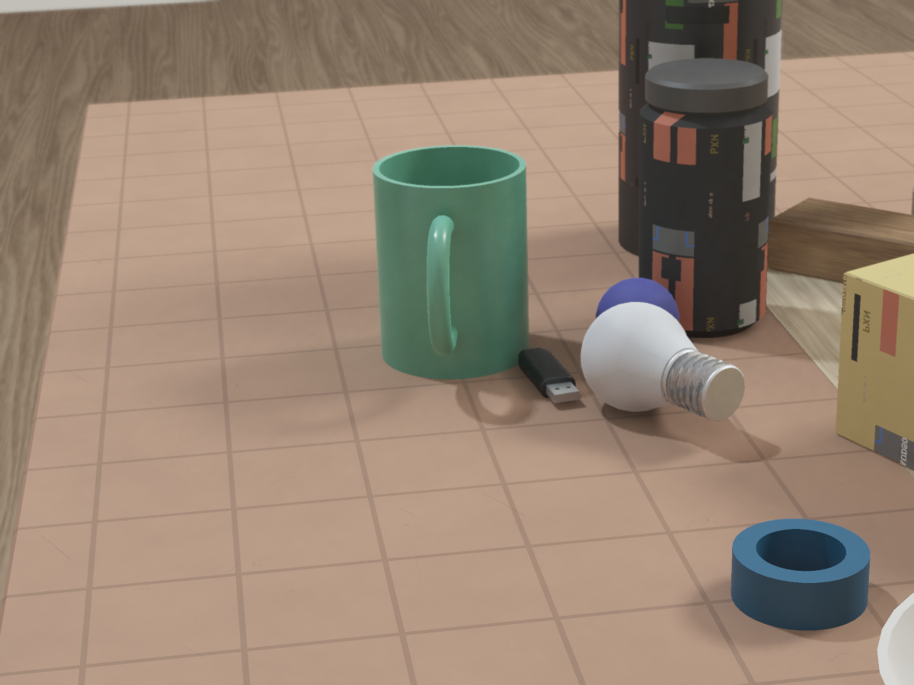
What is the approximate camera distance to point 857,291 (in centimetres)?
76.1

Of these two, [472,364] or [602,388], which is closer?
[602,388]

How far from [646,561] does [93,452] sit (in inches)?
10.09

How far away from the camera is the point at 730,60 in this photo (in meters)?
0.899

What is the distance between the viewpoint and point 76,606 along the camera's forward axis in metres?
0.673

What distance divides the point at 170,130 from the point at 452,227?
1.746 feet

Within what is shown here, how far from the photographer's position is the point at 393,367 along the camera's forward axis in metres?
0.878

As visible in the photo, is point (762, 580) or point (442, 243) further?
point (442, 243)

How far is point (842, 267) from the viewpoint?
96.5cm

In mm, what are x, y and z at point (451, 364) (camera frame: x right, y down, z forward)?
(-3, 10, 861)

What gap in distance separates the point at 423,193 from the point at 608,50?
3658 mm

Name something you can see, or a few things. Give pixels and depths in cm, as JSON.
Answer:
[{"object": "mug", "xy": [452, 260], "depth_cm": 84.2}, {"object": "jar", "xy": [707, 191], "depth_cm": 86.9}]

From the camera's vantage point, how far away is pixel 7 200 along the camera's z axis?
339.7 cm

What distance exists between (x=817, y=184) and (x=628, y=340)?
0.386 metres

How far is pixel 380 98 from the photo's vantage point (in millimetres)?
1377

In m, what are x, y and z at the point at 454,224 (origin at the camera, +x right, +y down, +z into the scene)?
(-0.001, -0.054, 0.836)

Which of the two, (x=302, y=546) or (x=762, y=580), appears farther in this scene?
(x=302, y=546)

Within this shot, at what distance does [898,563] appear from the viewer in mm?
685
